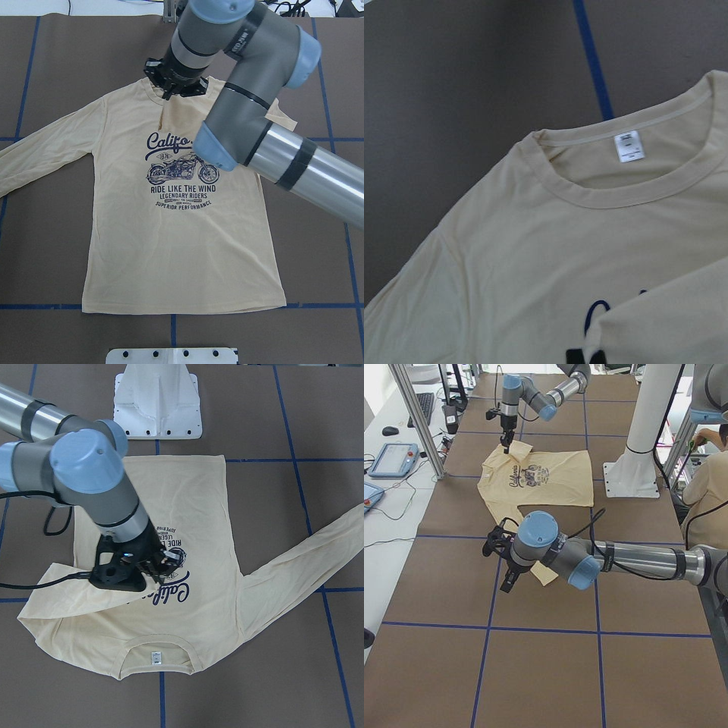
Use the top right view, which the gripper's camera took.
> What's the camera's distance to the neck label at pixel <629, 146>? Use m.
About 0.312 m
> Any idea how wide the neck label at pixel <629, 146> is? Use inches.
About 0.9 in
